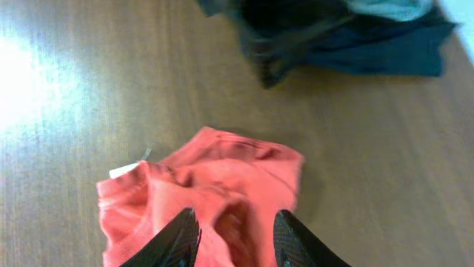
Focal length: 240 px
Measured along the approach axis, the fingertips are short of the wrinkled orange cloth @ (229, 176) by 105 mm.
